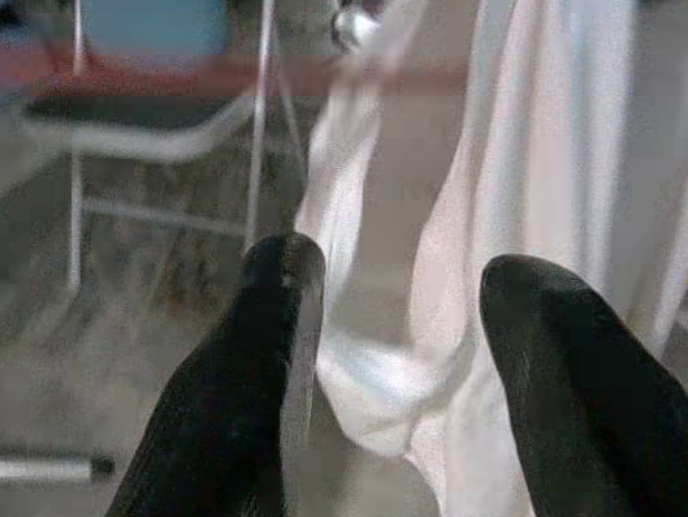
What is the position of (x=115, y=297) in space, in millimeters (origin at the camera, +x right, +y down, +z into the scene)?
(-470, 80, 1106)

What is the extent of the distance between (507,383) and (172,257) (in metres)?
1.18

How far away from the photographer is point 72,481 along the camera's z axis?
2.709 feet

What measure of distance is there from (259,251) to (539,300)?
46 mm

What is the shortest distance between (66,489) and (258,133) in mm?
653

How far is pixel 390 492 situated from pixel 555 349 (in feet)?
2.72

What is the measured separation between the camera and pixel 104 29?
0.95 metres

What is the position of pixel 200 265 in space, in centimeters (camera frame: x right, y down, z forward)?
(-31.1, 1.4, 116.4)

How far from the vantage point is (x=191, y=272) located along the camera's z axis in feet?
3.76

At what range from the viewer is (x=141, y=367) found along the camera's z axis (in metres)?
0.97

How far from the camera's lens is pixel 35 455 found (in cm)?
87.5

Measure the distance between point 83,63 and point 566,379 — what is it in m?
1.15

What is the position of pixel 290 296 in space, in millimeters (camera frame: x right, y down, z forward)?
(-8, 5, 76)

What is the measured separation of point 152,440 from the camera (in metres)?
0.06

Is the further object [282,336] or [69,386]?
[69,386]

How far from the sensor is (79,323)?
105.6cm

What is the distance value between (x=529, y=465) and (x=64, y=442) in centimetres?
98.2

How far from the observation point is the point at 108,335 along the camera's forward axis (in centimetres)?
103.2

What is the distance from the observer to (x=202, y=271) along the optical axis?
1.15 m
